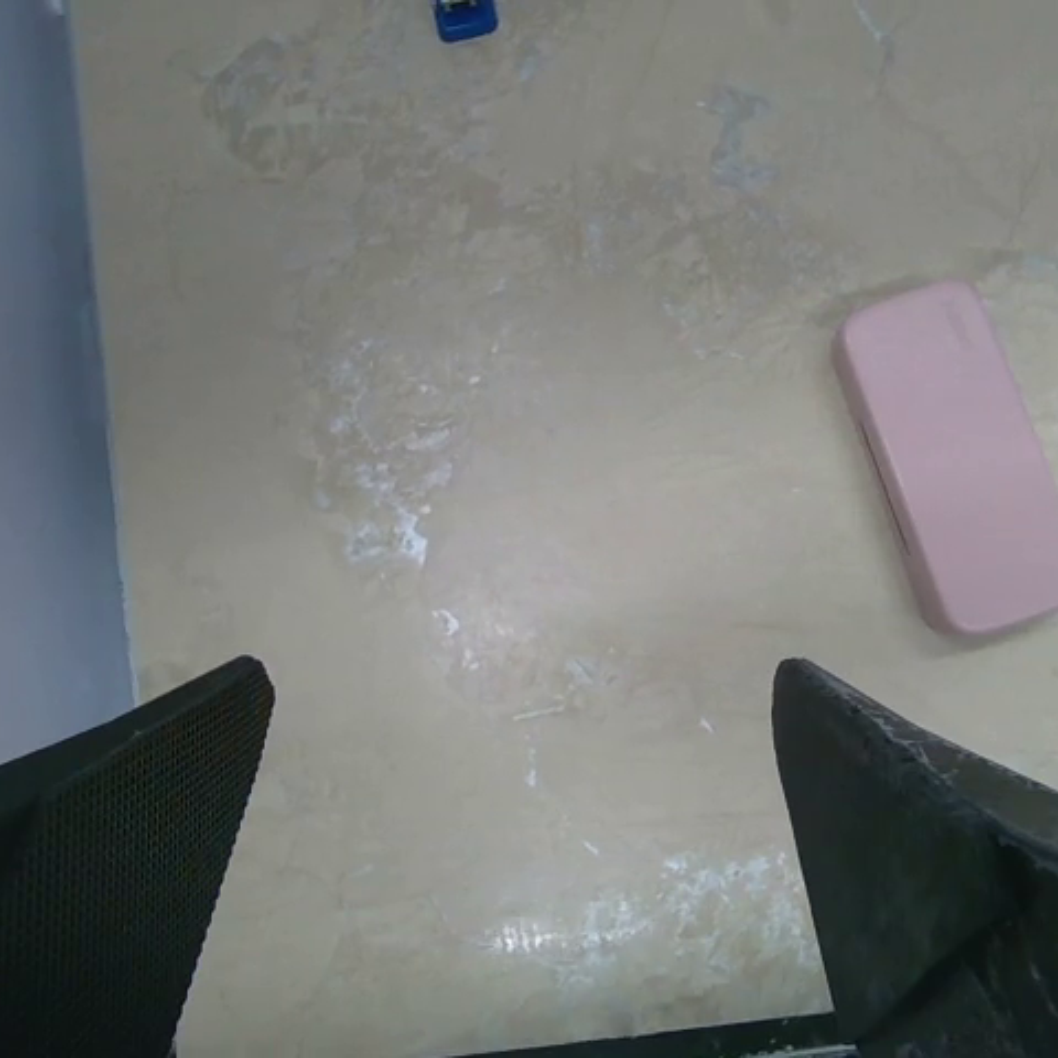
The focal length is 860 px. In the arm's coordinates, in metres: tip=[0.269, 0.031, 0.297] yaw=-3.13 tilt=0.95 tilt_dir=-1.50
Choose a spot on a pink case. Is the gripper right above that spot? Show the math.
Pink case: at (992, 556)
Spot straight below the gripper: (591, 655)
Error right in the picture ~ 0.186 m
Error up in the picture ~ 0.044 m
Picture right, in the arm's axes = (cos(yaw), sin(yaw)) = (cos(-3.13), sin(-3.13)) = (-1.000, -0.012)
Picture up, in the arm's axes = (-sin(yaw), cos(yaw)) = (0.012, -1.000)
Move = error right * picture right + error up * picture up = 0.186 * (-1.000, -0.012) + 0.044 * (0.012, -1.000) = (-0.185, -0.046) m
Goal = tip + move = (0.269, 0.031) + (-0.185, -0.046) = (0.084, -0.015) m
Distance to move = sqrt((-0.185)**2 + (-0.046)**2) = 0.191 m
Lined up (within 0.02 m)? 0.191 >= 0.02, so no
